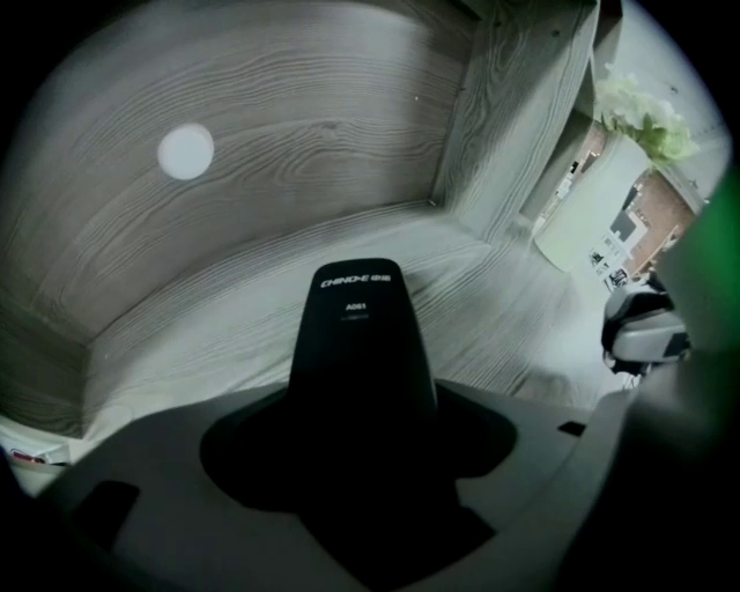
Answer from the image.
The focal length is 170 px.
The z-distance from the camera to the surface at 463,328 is 13.0 centimetres.
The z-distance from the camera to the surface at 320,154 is 13.4 centimetres.
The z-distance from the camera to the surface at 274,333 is 11.5 centimetres.
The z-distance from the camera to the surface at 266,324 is 11.8 centimetres.
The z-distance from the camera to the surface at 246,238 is 15.4 centimetres.
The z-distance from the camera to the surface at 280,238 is 16.9 centimetres.
